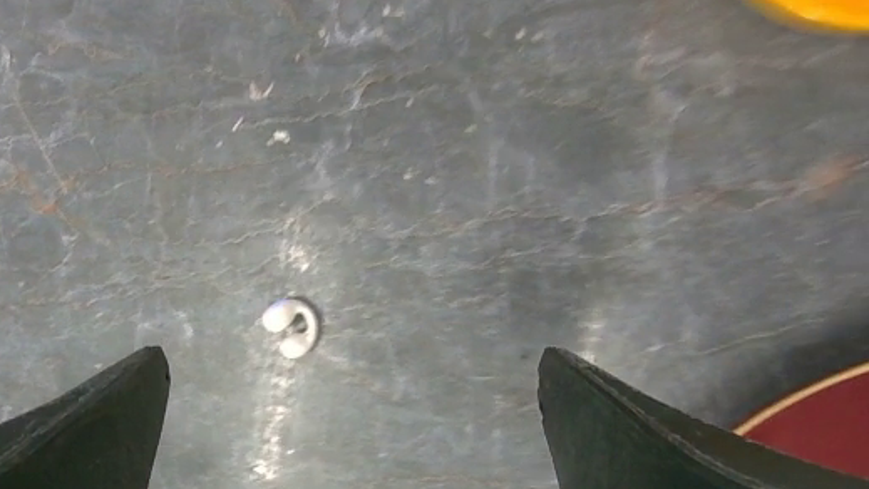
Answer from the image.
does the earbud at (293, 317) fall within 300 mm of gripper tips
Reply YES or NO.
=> YES
